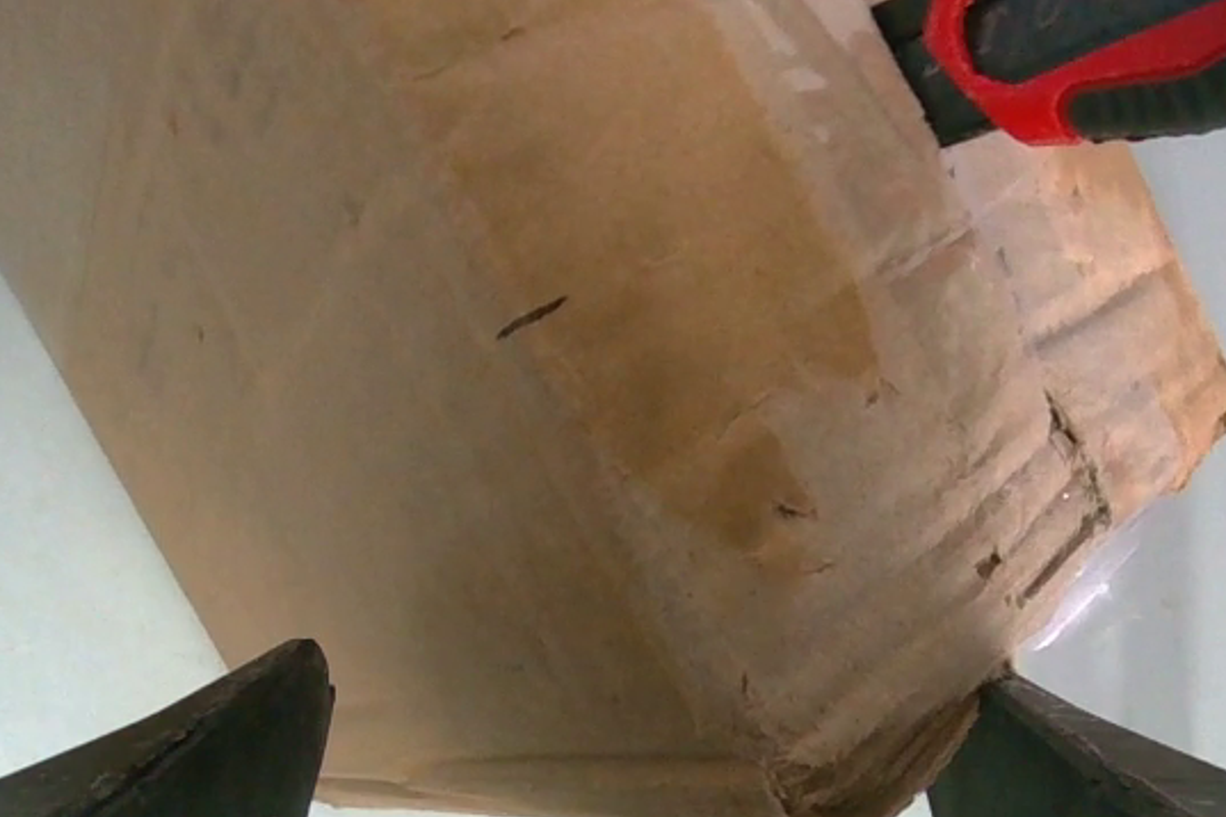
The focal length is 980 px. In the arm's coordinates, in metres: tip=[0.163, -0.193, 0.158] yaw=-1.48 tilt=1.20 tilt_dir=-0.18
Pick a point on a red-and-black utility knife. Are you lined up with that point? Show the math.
Red-and-black utility knife: pixel (1046, 67)
Where the gripper would land if it went straight down: (616, 664)
Error right in the image ~ 0.010 m
Error up in the image ~ 0.061 m
Image right, in the arm's axes = (cos(yaw), sin(yaw)) = (cos(-1.48), sin(-1.48)) = (0.091, -0.996)
Image up, in the arm's axes = (-sin(yaw), cos(yaw)) = (0.996, 0.091)
Move = error right * image right + error up * image up = 0.010 * (0.091, -0.996) + 0.061 * (0.996, 0.091) = (0.062, -0.004) m
Goal = tip + move = (0.163, -0.193) + (0.062, -0.004) = (0.225, -0.197) m
Length of the move = sqrt(0.062**2 + (-0.004)**2) = 0.062 m
Lined up (within 0.02 m)? 0.062 >= 0.02, so no
